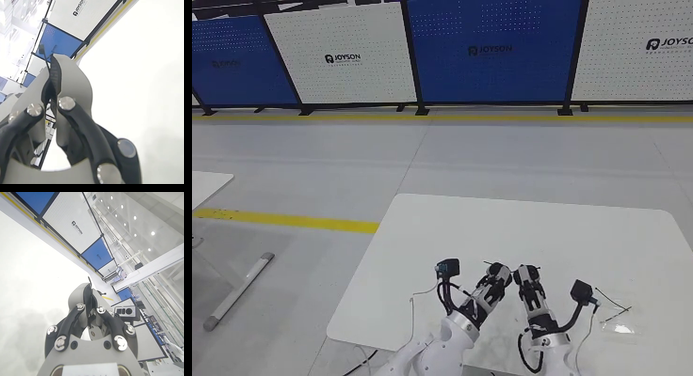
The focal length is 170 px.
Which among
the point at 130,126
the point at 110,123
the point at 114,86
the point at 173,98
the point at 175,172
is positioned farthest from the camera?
the point at 114,86

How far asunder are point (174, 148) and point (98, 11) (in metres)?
2.82

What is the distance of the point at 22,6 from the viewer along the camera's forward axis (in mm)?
6688

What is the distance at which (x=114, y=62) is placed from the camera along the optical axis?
0.43 meters

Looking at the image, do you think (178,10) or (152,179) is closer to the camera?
(152,179)

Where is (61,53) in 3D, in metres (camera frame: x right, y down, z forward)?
(-0.732, -0.981, 3.826)

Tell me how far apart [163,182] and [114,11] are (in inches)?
112.50

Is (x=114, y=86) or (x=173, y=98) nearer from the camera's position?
(x=173, y=98)

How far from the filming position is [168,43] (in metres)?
0.28

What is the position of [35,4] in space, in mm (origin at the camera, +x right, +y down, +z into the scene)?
(-2692, -4340, 6935)

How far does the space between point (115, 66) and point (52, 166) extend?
13.53 inches

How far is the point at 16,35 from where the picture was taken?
702.2 cm

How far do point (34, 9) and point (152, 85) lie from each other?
27.382 ft

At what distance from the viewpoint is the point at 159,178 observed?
8.14 inches

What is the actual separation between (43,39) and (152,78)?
3.62 metres

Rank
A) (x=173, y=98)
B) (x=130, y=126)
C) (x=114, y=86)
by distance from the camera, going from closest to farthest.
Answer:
1. (x=173, y=98)
2. (x=130, y=126)
3. (x=114, y=86)

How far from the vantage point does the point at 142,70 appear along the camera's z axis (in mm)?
312

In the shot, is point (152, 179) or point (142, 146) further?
point (142, 146)

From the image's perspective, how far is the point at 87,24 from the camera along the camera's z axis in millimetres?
2925

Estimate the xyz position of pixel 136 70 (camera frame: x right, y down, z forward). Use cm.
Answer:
(8.2, -4.5, 33.0)

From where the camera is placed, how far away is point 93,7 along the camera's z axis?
2574 mm

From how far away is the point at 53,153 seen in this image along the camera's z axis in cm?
52.2

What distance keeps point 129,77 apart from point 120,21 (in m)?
0.26
